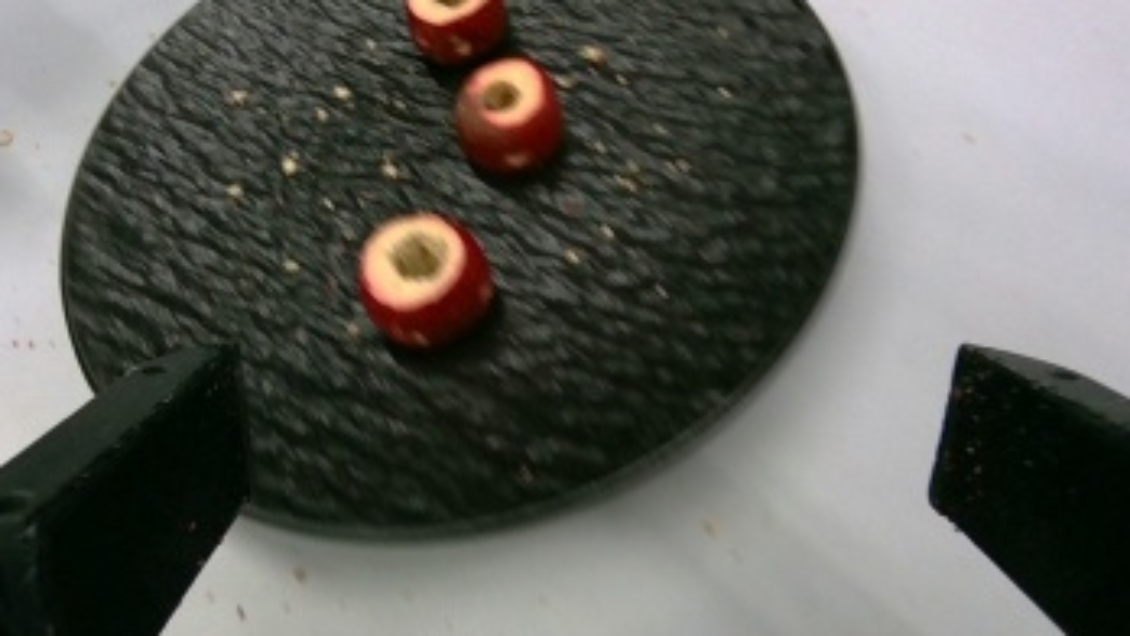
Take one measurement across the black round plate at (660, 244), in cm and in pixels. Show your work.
Physical span ≈ 19.7 cm
Edges: (66, 228), (845, 228)
Span in pixels = 845 - 66 = 779 px
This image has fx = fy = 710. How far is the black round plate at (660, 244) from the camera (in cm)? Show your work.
Distance = focal length · physical span / span in pixels = 710 · 19.7 / 779 = 18.0 cm
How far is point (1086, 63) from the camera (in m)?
0.191
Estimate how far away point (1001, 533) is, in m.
0.078
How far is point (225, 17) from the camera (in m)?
0.225
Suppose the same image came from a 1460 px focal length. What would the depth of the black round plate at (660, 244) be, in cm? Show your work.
Distance = focal length · physical span / span in pixels = 1460 · 19.7 / 779 = 36.9 cm
